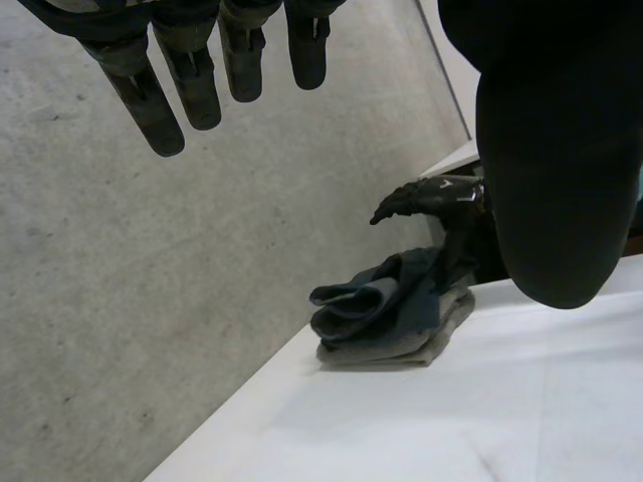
The camera depth at the surface at (216, 419) is 68.0cm.
The distance from the camera to the grey cloth at (401, 347) comes out to 54.2cm.
Taking depth into account, the dark garment at (382, 299) and the grey cloth at (401, 347) are 7.4cm apart.
From the look of it, the surface at (228, 289) is 80.8cm from the camera.
Between the surface at (216, 419) and the surface at (228, 289), the distance is 24.6cm.
The camera depth at the dark garment at (382, 299) is 53.2cm.
From the camera's viewpoint, the farther of the surface at (510, 290) and the surface at (378, 34) is the surface at (378, 34).
